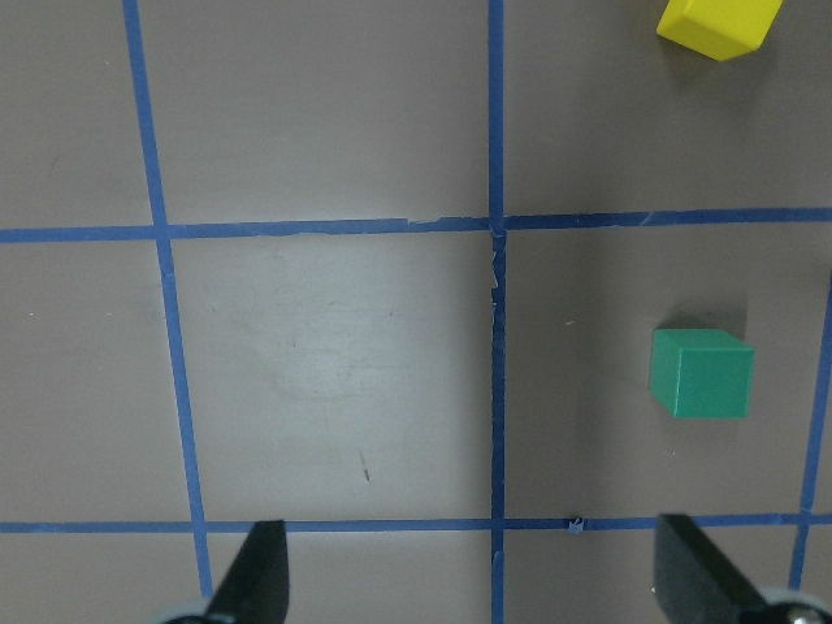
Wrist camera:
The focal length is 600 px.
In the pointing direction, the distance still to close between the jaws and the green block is 235 millimetres.
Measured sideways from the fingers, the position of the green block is 168 millimetres right.
